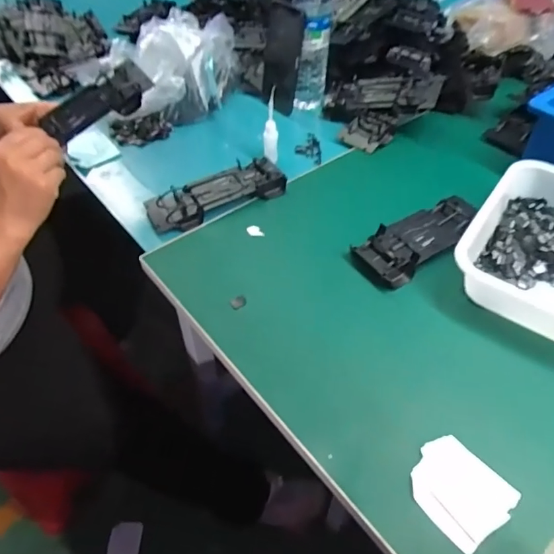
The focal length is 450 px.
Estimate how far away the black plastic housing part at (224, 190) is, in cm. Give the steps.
Edges: (149, 220), (281, 171)
Actual span ≈ 20.1 cm
Span in the image = sqrt((281 - 149)^2 + (220 - 171)^2) = 141 px
Distance from the camera = focal length * actual span / span in the image = 450 * 20.1 / 141 = 64.1 cm
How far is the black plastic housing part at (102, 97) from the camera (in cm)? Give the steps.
Edges: (51, 136), (146, 74)
Actual span ≈ 15.5 cm
Span in the image = sqrt((146 - 51)^2 + (136 - 74)^2) = 113 px
Distance from the camera = focal length * actual span / span in the image = 450 * 15.5 / 113 = 61.7 cm
